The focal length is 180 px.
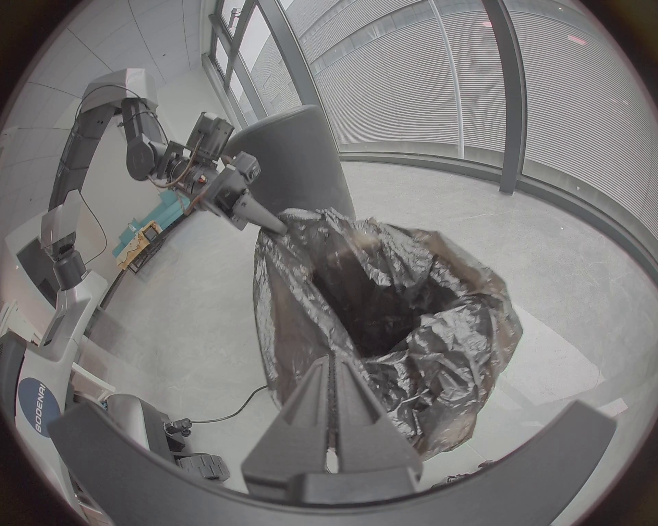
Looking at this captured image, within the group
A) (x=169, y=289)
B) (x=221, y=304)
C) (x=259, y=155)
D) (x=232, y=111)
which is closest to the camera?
(x=259, y=155)

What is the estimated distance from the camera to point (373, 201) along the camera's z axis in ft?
2.584

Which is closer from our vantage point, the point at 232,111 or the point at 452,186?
the point at 452,186

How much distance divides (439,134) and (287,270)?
1083 millimetres

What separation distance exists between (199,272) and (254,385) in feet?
2.782

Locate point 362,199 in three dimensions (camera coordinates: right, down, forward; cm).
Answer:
(17.2, -31.3, 83.3)

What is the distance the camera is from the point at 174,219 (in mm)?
2671

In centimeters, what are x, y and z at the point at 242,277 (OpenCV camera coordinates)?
(-36.7, 6.1, 71.3)

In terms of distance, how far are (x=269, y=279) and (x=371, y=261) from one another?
107mm

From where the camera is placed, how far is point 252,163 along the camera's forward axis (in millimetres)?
214

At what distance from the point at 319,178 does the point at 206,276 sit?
0.824 metres

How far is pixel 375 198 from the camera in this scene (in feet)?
2.622

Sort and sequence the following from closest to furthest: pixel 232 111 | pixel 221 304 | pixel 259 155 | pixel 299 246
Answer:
pixel 299 246, pixel 259 155, pixel 221 304, pixel 232 111

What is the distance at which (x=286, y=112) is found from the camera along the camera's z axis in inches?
12.15

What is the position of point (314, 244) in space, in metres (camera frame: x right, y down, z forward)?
(-0.015, -0.021, 0.199)

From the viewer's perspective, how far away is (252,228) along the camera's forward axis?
105.4 cm

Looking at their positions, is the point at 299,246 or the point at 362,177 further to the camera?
the point at 362,177

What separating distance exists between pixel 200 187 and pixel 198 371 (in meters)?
0.587

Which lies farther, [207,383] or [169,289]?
[169,289]

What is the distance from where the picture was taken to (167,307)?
0.810 meters

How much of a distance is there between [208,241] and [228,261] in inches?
23.65

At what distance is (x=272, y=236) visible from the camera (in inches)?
8.44

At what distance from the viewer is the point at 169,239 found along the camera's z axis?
226.7 cm
